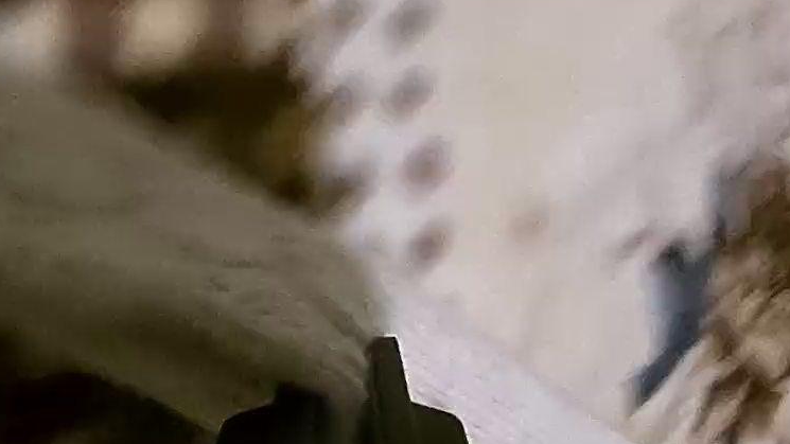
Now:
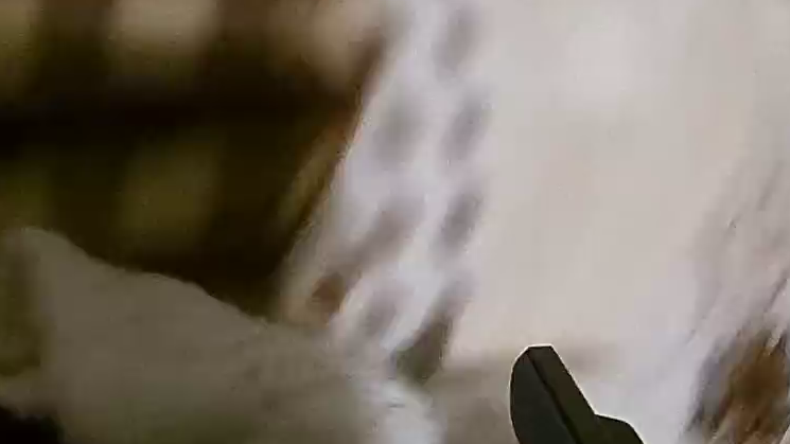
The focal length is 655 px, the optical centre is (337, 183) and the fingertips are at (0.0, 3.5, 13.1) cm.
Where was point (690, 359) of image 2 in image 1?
[696, 156]
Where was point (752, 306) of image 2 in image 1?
[761, 130]
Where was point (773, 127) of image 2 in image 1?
out of view
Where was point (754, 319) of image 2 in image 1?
[766, 146]
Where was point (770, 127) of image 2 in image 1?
out of view
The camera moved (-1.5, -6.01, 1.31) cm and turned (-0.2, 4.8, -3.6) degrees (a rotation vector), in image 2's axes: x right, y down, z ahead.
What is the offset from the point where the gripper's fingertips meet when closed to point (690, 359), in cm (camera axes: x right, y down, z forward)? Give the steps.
In image 1: (696, 156)
Lens distortion: too large to triangulate
Estimated depth ~ 18.9 cm
Right of the camera ~ 11.7 cm
Down from the camera ~ 5.9 cm
Offset = (right, down, depth) - fingertips = (11.7, 5.9, 18.9) - (0.0, 3.5, 13.1) = (11.7, 2.4, 5.8) cm
Between the fingers? no
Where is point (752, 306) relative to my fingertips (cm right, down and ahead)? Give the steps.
In image 1: (761, 130)
Lens distortion: too large to triangulate
Estimated depth ~ 21.8 cm
Right of the camera ~ 16.4 cm
Down from the camera ~ 4.9 cm
Offset = (right, down, depth) - fingertips = (16.4, 4.9, 21.8) - (0.0, 3.5, 13.1) = (16.4, 1.4, 8.7) cm
Between the fingers? no
